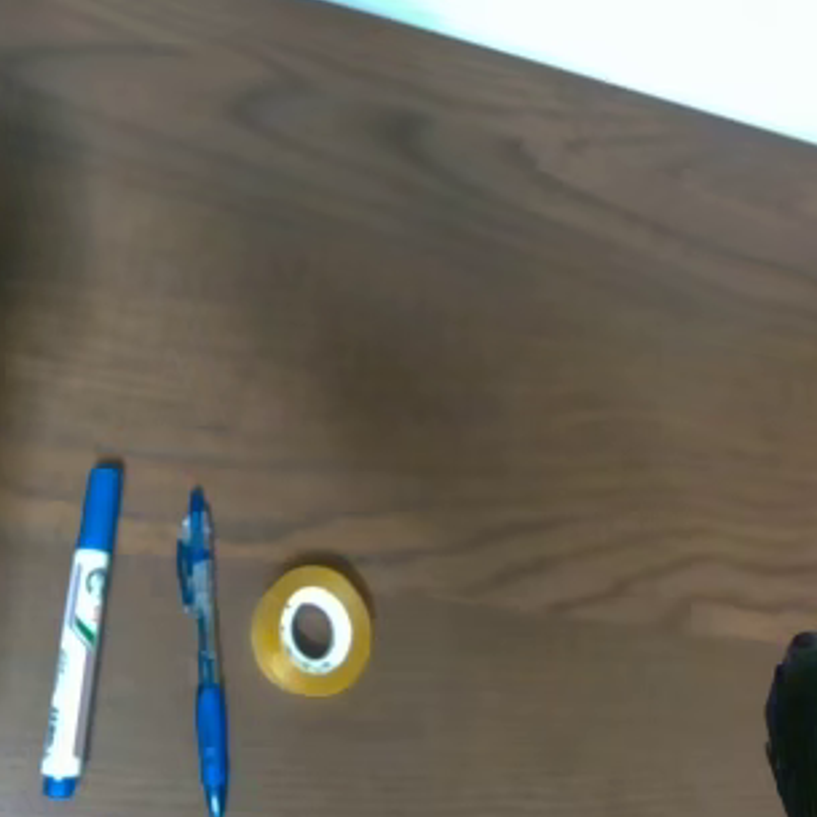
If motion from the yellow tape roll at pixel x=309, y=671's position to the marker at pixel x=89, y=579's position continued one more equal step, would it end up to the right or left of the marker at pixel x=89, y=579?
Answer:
Left.
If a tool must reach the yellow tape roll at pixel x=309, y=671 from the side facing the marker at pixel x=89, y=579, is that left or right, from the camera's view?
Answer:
Left.
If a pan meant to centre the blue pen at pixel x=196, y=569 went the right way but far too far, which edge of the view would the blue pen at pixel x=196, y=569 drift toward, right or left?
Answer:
Right.
